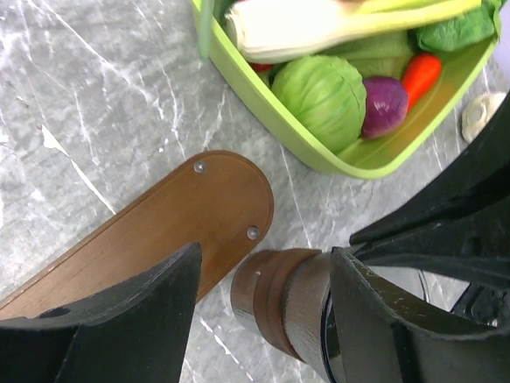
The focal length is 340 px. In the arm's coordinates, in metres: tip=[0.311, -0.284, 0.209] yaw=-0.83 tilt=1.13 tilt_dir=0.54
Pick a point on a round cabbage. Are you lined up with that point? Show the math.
Round cabbage: at (321, 89)
Spot straight below the gripper: (194, 270)
Error right in the image ~ 0.080 m
Error up in the image ~ 0.149 m
Image right, in the arm's axes = (cos(yaw), sin(yaw)) = (cos(-0.83), sin(-0.83)) = (0.675, -0.738)
Image up, in the arm's axes = (-sin(yaw), cos(yaw)) = (0.738, 0.675)
Move = error right * image right + error up * image up = 0.080 * (0.675, -0.738) + 0.149 * (0.738, 0.675) = (0.164, 0.042) m
New position = tip + move = (0.311, -0.284) + (0.164, 0.042) = (0.475, -0.242) m
Length of the move = sqrt(0.164**2 + 0.042**2) = 0.169 m
Lined up (within 0.02 m)? 0.169 >= 0.02, so no
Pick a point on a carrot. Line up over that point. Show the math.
Carrot: at (422, 72)
Spot straight below the gripper: (194, 270)
Error right in the image ~ 0.259 m
Error up in the image ~ 0.249 m
Image right, in the arm's axes = (cos(yaw), sin(yaw)) = (cos(-0.83), sin(-0.83)) = (0.675, -0.738)
Image up, in the arm's axes = (-sin(yaw), cos(yaw)) = (0.738, 0.675)
Move = error right * image right + error up * image up = 0.259 * (0.675, -0.738) + 0.249 * (0.738, 0.675) = (0.359, -0.023) m
New position = tip + move = (0.311, -0.284) + (0.359, -0.023) = (0.670, -0.307) m
Length of the move = sqrt(0.359**2 + (-0.023)**2) = 0.360 m
Lined up already (within 0.02 m)? 0.360 >= 0.02, so no
